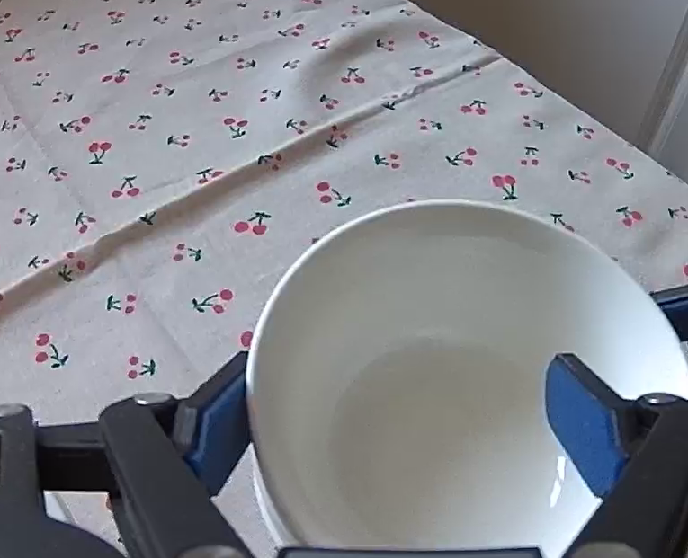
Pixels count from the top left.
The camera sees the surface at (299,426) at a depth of 0.146 metres.
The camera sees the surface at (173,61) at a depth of 0.384 metres.
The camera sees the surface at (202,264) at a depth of 0.289 metres.
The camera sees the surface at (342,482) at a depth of 0.148 metres.
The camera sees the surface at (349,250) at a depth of 0.164 metres.
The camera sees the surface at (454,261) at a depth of 0.180 metres.
